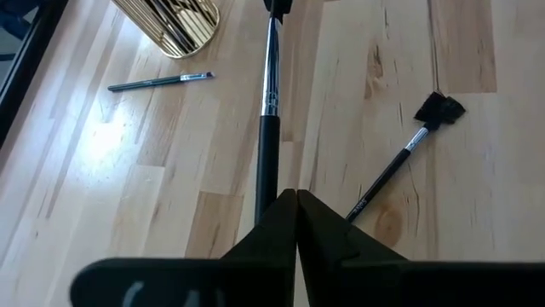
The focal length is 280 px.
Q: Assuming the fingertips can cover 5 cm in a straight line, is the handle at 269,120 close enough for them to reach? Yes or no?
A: Yes.
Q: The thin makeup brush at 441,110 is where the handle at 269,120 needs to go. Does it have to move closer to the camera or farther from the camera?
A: Farther.
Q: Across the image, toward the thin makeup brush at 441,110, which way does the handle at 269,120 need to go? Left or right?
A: Right.
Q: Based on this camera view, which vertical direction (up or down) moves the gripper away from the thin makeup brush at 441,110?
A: Down.
